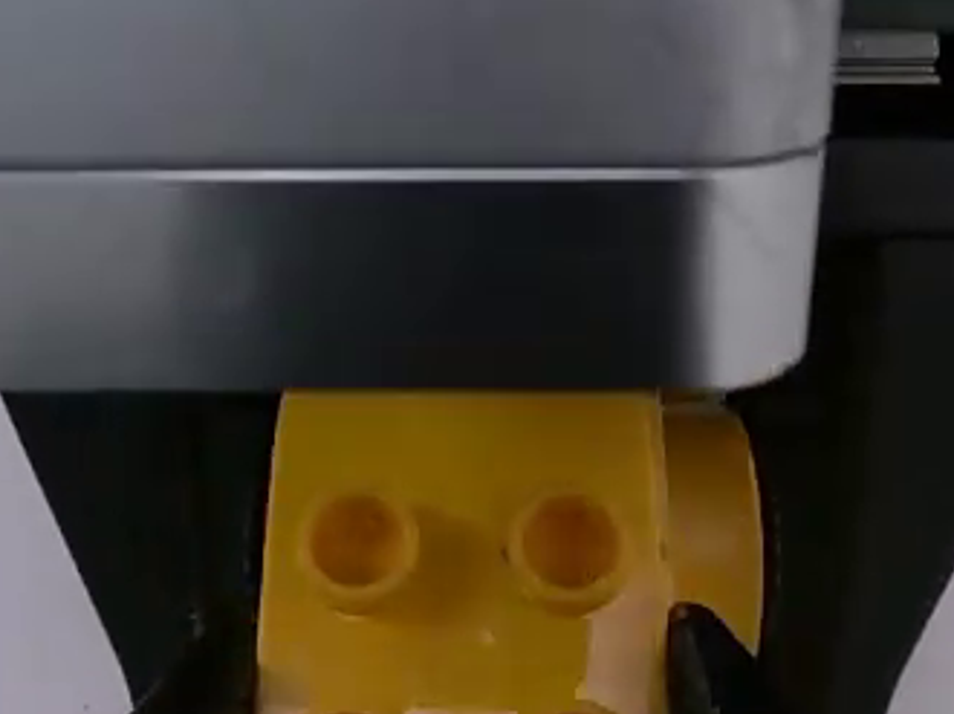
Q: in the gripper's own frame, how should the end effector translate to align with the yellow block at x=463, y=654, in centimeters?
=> right 0.0; up 1.0
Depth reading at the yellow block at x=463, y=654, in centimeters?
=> 8.4
